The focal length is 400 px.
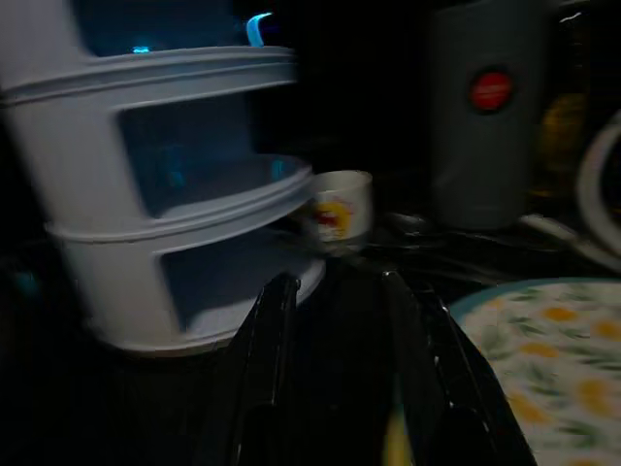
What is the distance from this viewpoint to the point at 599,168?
1.424ft

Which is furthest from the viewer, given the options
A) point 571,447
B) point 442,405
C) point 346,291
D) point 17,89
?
point 346,291

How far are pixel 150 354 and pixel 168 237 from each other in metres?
0.107

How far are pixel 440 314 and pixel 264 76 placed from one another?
0.250 metres

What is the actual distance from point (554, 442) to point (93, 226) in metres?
0.298

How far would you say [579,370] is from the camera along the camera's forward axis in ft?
0.688

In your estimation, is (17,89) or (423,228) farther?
(423,228)

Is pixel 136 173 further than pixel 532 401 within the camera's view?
Yes

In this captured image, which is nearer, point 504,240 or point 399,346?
point 399,346

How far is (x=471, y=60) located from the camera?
0.384 meters

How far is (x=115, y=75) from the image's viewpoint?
0.237 meters

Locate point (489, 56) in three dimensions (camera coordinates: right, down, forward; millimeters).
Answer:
(172, -169, 378)

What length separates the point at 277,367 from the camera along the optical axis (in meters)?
0.071

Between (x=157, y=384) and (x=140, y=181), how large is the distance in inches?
5.93

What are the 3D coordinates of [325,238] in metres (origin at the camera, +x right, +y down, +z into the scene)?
(0.014, 0.008, 0.428)

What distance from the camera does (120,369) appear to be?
0.311 m

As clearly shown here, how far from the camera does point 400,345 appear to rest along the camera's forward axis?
8.7 centimetres

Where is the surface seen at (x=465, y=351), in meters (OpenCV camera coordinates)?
(0.029, 0.023, 0.074)

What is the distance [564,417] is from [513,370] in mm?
34

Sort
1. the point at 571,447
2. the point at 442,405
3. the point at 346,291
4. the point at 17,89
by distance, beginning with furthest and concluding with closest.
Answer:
1. the point at 346,291
2. the point at 17,89
3. the point at 571,447
4. the point at 442,405

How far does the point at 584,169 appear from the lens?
446 mm

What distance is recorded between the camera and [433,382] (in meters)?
0.070
